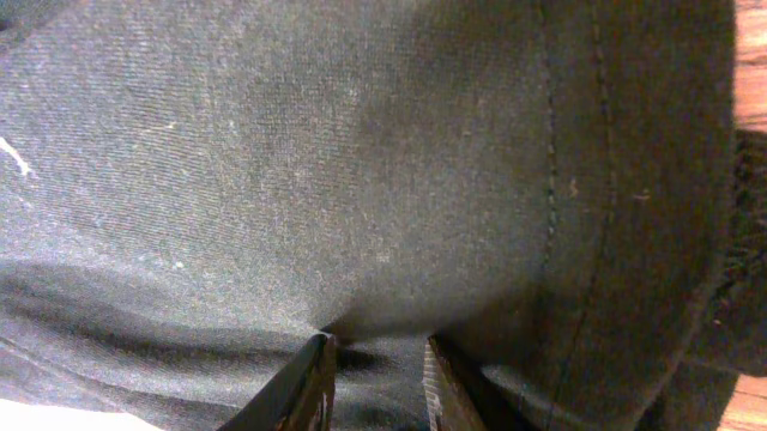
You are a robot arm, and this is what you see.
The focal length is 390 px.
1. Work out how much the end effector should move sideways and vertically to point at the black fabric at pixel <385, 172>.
0.0 inches right, then 1.9 inches up
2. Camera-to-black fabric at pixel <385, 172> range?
2.9 inches
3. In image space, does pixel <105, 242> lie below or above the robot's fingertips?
above
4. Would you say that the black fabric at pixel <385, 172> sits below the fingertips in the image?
no
